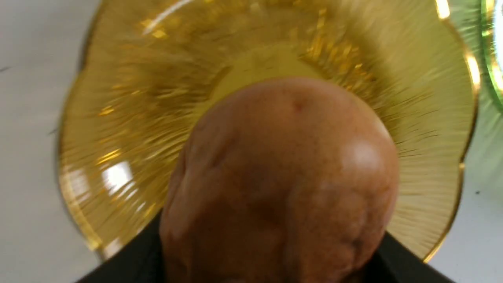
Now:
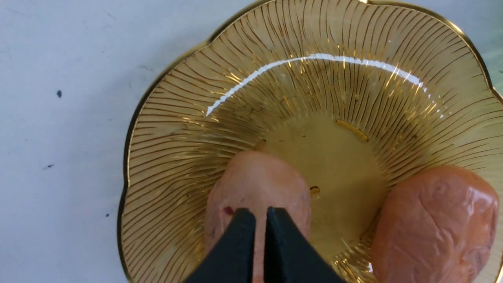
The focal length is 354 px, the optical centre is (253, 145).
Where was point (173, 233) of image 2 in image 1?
[124, 151]
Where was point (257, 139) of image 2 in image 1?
[221, 67]
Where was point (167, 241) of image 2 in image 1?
[117, 157]
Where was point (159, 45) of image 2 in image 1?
out of view
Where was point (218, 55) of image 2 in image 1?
out of view
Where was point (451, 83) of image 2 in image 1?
[409, 19]
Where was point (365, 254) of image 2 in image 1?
hidden
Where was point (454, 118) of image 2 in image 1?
[413, 58]
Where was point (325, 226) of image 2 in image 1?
hidden
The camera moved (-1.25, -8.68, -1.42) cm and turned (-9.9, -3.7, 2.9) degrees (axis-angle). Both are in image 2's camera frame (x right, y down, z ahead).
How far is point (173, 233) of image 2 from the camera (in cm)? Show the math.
Match in image 1: (124, 151)
Lens distortion: small
With the camera's turn undone = (124, 151) rotated by (9.9, 3.7, -2.9) degrees = (147, 96)
Disparity in y = 96 - 233 = -137 px
Pixels from centre = 96 - 145 = -49 px
Depth = (focal length × move down - pixels from centre × move ahead) / disparity = (354 × (-8.68) - (-49) × (-1.42)) / (-137) = (-3072.72 - 69.58) / (-137) = -3142.3 / (-137) = 22.9 cm
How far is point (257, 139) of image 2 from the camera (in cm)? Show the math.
Match in image 1: (221, 67)
Lens distortion: small
With the camera's turn undone = (221, 67) rotated by (9.9, 3.7, -2.9) degrees = (237, 1)
Disparity in y = 1 - 139 = -138 px
Pixels from centre = 1 - 145 = -144 px
Depth = (focal length × move down - pixels from centre × move ahead) / disparity = (354 × (-8.68) - (-144) × (-1.42)) / (-138) = (-3072.72 - 204.48) / (-138) = -3277.2 / (-138) = 23.7 cm
